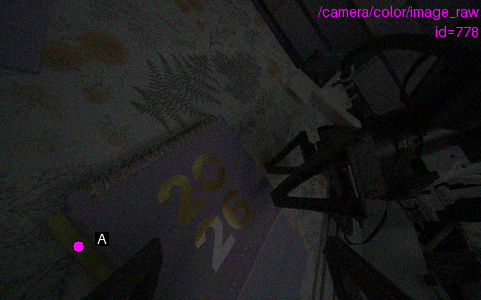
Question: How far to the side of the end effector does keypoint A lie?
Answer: 10.3 centimetres to the left

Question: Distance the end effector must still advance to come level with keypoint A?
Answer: 0.6 centimetres

